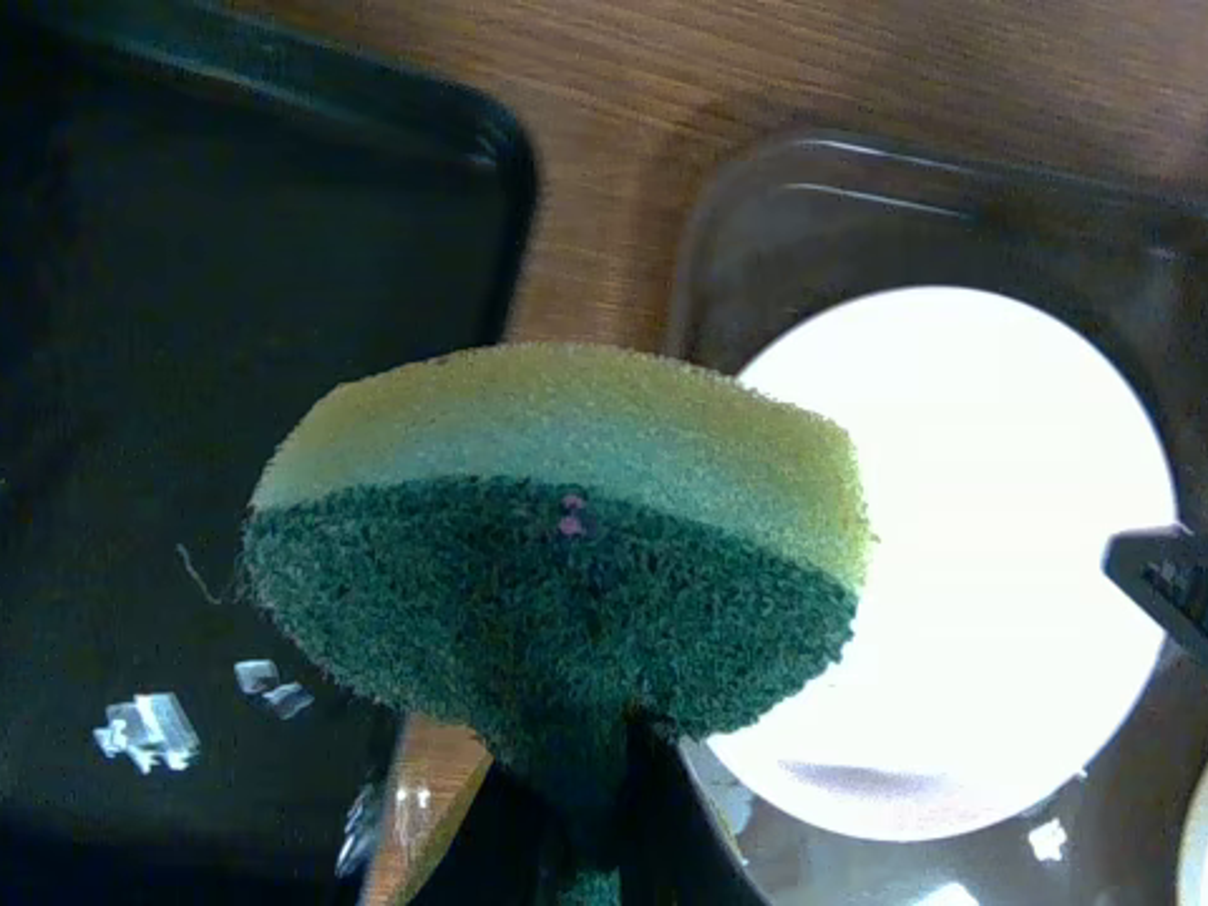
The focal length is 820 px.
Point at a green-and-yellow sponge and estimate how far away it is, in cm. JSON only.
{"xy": [554, 532], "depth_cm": 6.5}
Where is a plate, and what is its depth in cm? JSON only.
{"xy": [975, 700], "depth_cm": 30.1}
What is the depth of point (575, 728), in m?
0.076
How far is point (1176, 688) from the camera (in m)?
0.317
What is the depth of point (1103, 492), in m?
0.297
